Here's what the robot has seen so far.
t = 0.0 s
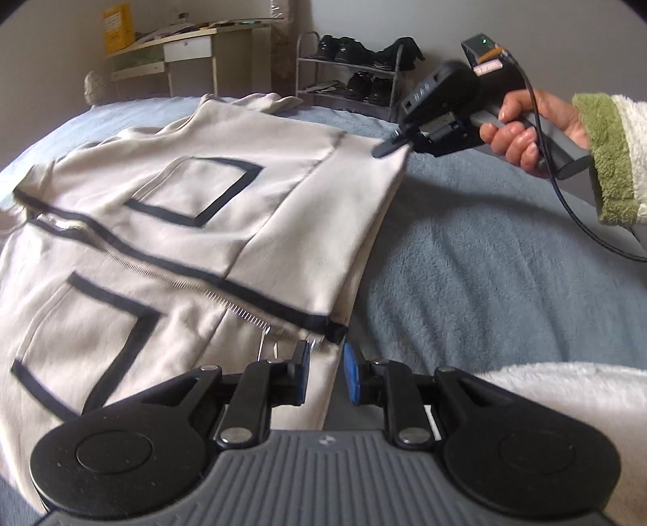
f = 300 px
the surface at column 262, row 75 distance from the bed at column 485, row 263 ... 1440 mm
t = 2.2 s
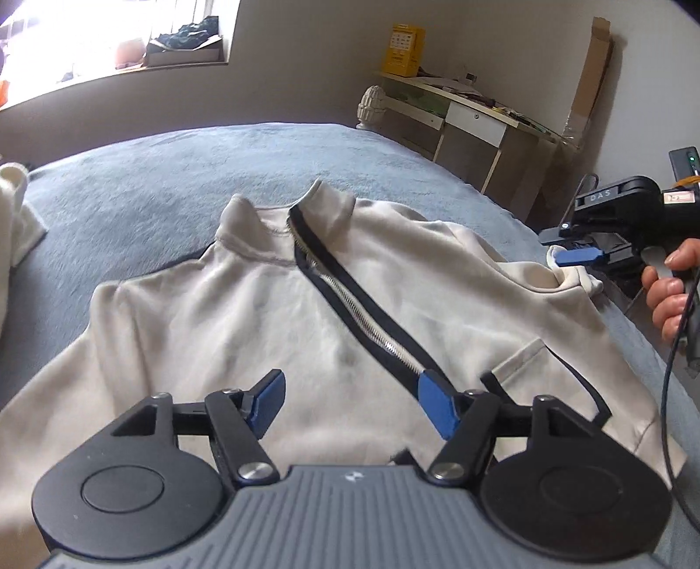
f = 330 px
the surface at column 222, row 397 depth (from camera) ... 94 mm
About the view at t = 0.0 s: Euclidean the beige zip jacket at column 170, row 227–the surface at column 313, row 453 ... 259 mm
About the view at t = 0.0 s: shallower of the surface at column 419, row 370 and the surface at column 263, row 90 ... the surface at column 419, row 370
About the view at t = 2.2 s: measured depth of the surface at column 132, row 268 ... 271 mm
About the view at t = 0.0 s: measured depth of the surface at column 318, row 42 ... 1097 mm
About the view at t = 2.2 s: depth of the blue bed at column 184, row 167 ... 458 mm
